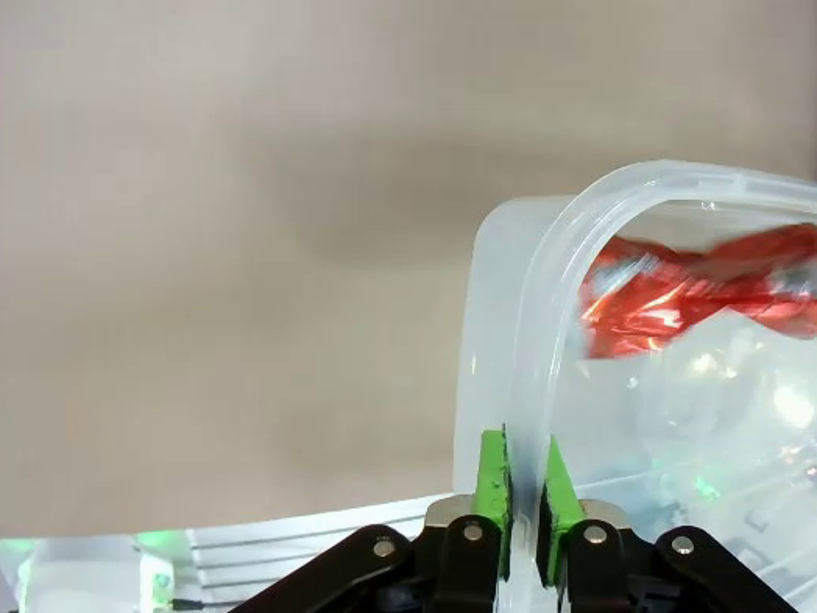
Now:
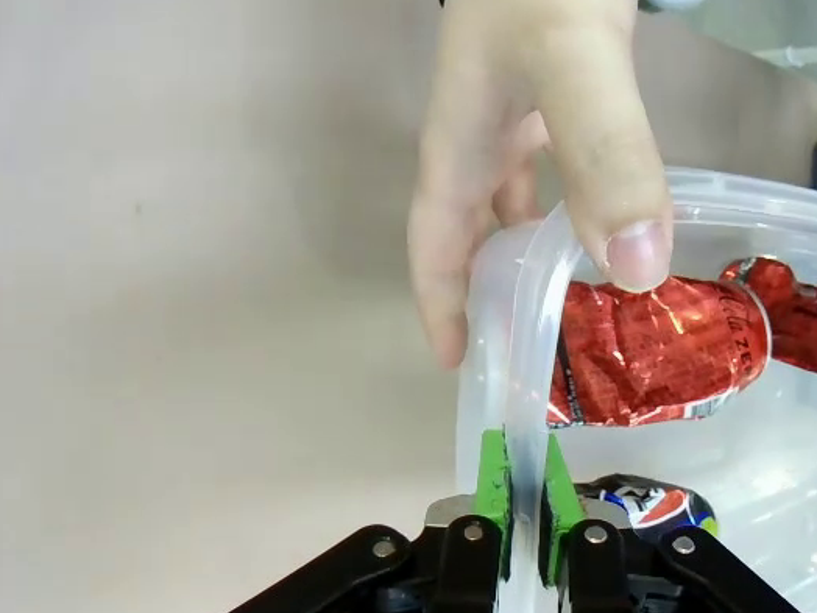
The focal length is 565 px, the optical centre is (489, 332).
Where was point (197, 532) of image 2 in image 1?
[181, 231]
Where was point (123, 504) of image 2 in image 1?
[99, 193]
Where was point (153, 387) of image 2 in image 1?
[160, 43]
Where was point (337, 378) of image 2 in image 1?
[368, 43]
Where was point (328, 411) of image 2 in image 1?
[354, 79]
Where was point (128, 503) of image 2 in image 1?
[105, 191]
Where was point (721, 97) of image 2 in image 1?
out of view
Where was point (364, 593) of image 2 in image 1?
on the gripper
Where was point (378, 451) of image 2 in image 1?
[405, 136]
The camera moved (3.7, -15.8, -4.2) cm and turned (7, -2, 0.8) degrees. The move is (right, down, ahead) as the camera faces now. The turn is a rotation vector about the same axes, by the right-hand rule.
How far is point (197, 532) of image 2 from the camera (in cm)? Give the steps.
Match in image 1: (181, 231)
Lens distortion: too large to triangulate
Depth by eye ≈ 33.9 cm
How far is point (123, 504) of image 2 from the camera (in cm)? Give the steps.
Match in image 1: (99, 193)
Lens distortion: too large to triangulate
Depth by eye ≈ 31.3 cm
